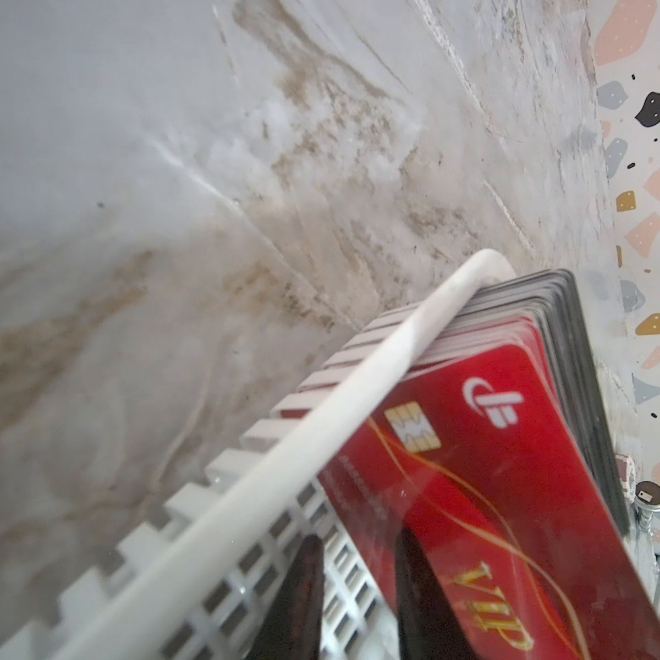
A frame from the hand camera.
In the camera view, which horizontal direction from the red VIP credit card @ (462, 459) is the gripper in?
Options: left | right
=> left
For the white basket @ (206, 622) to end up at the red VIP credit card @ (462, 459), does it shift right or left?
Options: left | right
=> right
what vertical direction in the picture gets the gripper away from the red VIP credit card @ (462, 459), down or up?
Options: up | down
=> down
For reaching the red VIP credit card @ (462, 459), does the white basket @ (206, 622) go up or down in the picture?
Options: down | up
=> up
